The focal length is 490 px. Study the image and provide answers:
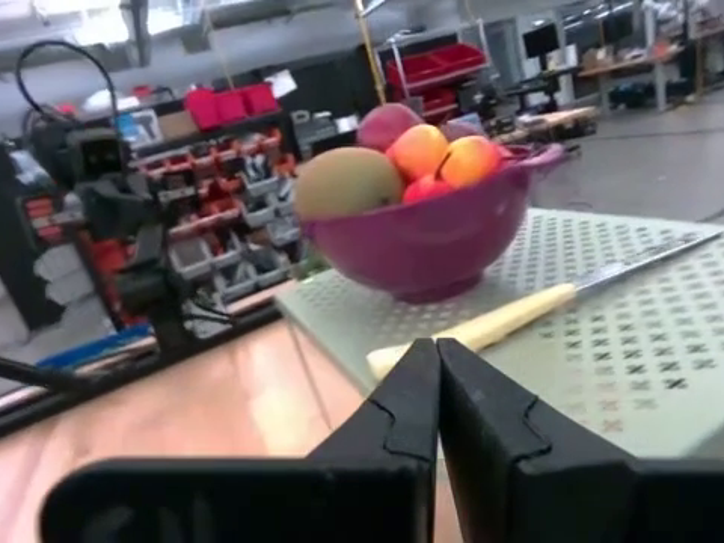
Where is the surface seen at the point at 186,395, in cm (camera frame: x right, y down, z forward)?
(-22.4, 15.9, 63.6)

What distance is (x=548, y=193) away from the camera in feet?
14.279

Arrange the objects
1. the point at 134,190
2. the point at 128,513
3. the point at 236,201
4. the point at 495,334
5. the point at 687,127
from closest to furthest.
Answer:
the point at 128,513 < the point at 495,334 < the point at 134,190 < the point at 236,201 < the point at 687,127

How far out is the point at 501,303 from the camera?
27.1cm

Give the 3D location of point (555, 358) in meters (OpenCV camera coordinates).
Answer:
(0.084, 0.037, 0.206)

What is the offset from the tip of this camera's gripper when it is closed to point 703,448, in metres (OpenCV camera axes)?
(0.088, 0.034, 0.034)

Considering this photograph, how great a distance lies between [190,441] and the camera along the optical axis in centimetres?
52.7

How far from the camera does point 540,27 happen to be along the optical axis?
532.4 centimetres

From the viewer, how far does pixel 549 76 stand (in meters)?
5.248

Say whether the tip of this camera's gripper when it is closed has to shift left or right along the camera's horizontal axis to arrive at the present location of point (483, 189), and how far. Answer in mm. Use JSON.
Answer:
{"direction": "right", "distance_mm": 44}

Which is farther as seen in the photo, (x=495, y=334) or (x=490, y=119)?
(x=490, y=119)

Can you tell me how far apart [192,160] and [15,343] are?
3035 millimetres

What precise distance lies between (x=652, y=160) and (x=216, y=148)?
3959mm

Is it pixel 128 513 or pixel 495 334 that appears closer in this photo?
pixel 128 513

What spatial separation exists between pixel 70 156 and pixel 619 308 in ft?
1.876

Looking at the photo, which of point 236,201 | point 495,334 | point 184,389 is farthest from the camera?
point 236,201

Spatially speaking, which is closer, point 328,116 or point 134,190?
point 134,190

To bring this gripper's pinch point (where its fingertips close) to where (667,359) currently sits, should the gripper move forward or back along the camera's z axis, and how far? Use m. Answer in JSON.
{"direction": "forward", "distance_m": 0.074}

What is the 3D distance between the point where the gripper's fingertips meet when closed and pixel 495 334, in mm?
130

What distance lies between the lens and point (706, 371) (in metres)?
0.169

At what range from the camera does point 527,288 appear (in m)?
0.280

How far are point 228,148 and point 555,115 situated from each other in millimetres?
2106

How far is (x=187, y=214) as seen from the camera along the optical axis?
62.7 cm

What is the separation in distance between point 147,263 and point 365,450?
2.345 feet

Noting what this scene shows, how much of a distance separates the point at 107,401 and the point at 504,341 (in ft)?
2.105

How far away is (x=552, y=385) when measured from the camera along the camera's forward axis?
189 mm

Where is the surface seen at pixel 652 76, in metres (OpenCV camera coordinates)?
(3.294, -2.217, 5.381)
